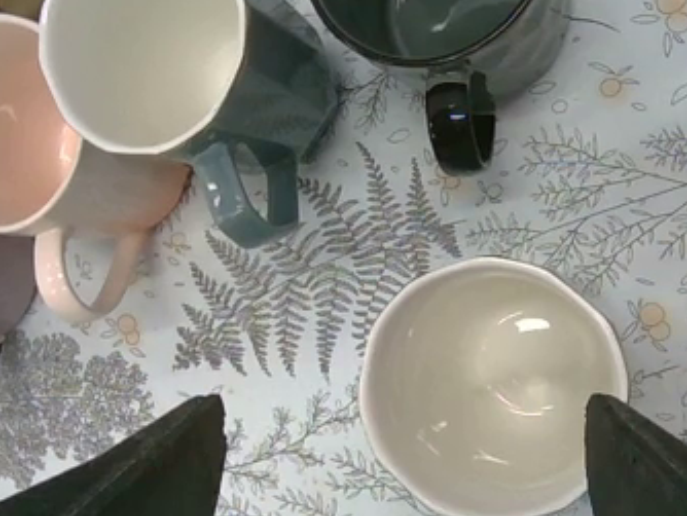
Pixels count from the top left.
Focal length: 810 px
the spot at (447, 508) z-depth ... 24 cm
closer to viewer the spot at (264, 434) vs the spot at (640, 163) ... the spot at (640, 163)
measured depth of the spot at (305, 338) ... 38 cm
